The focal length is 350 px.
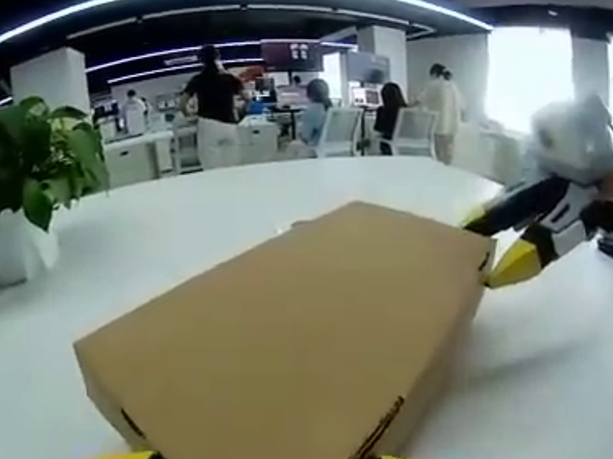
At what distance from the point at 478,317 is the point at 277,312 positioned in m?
0.25

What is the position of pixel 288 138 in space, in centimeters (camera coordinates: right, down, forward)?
(-15.6, -88.8, 324.5)

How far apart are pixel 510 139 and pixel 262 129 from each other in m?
3.21

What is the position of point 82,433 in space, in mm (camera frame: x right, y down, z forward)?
(-168, 146, 183)

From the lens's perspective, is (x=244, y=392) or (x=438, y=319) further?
(x=438, y=319)

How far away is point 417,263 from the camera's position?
0.23 m

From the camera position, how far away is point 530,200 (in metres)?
0.28

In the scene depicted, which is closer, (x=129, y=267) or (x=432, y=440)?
(x=432, y=440)

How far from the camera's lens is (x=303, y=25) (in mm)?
5586

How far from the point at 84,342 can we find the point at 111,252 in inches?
15.74

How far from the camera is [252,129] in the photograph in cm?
294.4

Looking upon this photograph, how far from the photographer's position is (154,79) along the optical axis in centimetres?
580.4

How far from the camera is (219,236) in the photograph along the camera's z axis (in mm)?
534

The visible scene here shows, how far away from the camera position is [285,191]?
762 millimetres

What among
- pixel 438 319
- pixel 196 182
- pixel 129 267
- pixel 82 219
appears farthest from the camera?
pixel 196 182

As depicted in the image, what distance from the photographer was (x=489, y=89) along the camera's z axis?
434.5 centimetres

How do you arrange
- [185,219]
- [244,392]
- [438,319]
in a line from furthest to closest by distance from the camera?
[185,219]
[438,319]
[244,392]

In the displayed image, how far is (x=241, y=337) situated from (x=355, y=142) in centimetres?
287.6

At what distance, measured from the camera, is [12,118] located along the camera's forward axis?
0.32 metres

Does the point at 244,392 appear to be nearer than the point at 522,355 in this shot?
Yes

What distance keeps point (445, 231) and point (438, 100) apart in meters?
3.35

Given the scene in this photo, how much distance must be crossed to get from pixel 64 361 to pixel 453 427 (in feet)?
1.15

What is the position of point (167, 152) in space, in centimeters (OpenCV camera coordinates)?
(-131.9, -79.8, 312.9)
